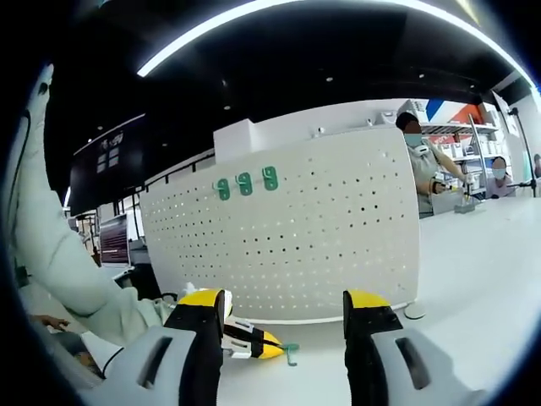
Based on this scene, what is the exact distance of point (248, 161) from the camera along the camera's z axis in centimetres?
33.7

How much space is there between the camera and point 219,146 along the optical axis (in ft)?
9.504

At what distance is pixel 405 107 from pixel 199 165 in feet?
13.688

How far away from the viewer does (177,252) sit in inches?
15.97

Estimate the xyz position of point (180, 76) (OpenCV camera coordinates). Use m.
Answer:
(-1.299, -1.721, 1.601)

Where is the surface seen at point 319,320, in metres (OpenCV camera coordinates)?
(0.085, 0.242, 0.322)

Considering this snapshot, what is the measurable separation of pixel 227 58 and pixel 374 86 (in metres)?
2.236

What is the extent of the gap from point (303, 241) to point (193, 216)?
250mm

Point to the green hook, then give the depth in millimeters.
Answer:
(288, 351), 243 millimeters

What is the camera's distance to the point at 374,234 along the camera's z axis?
0.290 m

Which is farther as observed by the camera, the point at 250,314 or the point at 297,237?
the point at 250,314

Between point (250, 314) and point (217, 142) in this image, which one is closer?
point (250, 314)

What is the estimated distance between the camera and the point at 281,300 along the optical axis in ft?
1.119

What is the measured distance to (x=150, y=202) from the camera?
424mm

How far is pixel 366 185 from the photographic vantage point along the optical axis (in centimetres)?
28.9

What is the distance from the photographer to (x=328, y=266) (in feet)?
1.029

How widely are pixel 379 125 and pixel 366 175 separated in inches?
92.59

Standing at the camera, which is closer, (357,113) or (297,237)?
(297,237)

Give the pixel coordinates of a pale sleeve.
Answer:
[59, 262]

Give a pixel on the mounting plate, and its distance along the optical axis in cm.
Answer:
[338,229], 30.6 cm
